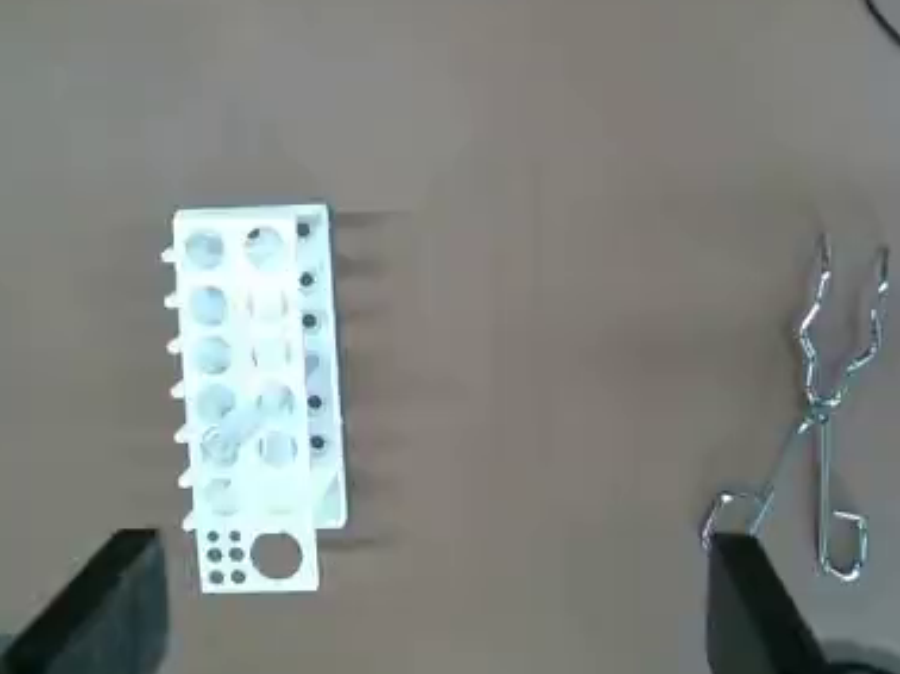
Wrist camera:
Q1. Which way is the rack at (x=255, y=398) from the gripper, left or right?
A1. Left

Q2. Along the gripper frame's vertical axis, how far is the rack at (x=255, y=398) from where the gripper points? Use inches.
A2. Down 3.3 inches

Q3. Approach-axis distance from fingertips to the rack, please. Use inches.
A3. ~14.3 inches

